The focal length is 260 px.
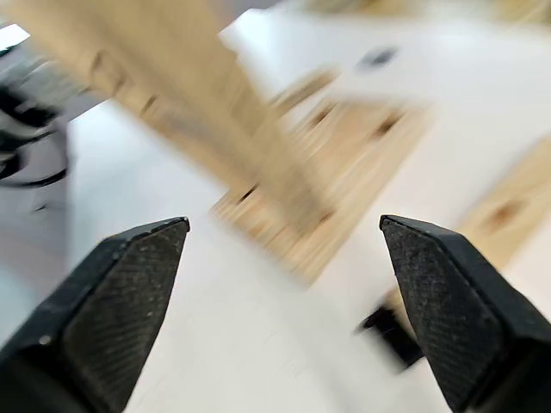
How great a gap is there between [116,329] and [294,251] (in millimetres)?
191

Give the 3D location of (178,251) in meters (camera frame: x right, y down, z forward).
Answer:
(-0.036, 0.012, 0.093)

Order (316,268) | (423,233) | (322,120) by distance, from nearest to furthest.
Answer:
1. (423,233)
2. (316,268)
3. (322,120)

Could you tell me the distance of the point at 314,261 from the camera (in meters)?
0.230

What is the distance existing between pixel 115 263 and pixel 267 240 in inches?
8.00

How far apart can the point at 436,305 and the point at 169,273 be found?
78 mm

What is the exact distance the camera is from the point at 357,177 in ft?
0.891

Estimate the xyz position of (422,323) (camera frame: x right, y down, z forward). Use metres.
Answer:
(0.040, 0.030, 0.074)

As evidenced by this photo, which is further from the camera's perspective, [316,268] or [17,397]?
[316,268]

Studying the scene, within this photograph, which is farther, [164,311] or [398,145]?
[398,145]

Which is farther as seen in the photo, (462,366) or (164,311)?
(164,311)

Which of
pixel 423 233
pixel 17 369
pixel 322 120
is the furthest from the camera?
pixel 322 120

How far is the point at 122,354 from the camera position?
6.2 centimetres

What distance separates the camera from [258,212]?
0.282m

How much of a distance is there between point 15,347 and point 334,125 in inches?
13.46

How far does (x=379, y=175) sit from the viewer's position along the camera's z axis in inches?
10.46

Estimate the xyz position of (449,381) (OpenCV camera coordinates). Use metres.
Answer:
(0.041, 0.040, 0.063)

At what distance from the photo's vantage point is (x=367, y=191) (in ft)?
0.847

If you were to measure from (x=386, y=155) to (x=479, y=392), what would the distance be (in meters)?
0.256

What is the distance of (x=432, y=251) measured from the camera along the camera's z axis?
2.65 inches

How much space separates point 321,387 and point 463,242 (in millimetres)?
149

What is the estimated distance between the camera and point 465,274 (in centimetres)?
5.7

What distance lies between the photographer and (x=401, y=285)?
0.286 ft
